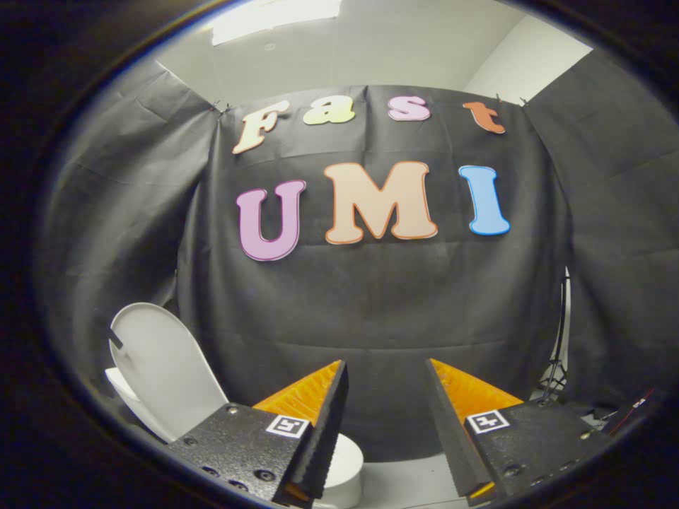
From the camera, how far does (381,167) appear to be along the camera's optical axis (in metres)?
0.728

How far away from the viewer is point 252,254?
2.563 ft

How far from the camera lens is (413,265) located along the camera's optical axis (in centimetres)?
66.7

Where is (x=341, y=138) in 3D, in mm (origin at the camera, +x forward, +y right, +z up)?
(774, -15, 508)

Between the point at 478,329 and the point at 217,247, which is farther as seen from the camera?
the point at 217,247

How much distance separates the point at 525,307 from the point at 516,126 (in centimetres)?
102.5

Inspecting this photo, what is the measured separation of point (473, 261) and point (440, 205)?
239 millimetres

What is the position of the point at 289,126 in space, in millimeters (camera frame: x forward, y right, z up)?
(836, -258, 639)

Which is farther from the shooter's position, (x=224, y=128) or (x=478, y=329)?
(x=224, y=128)

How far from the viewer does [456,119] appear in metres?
0.726

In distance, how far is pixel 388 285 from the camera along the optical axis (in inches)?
26.46

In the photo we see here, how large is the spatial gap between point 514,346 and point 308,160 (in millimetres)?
1102

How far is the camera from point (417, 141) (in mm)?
727

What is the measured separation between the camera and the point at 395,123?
0.754 m

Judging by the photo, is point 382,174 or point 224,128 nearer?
point 382,174

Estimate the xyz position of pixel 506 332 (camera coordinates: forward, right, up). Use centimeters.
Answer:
(57.9, 55.6, -31.5)

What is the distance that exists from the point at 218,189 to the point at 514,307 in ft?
4.266

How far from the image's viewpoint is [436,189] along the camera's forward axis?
2.261 feet

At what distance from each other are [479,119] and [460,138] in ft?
0.781

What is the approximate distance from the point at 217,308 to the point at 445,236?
2.948 ft

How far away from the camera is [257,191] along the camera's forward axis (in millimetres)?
819
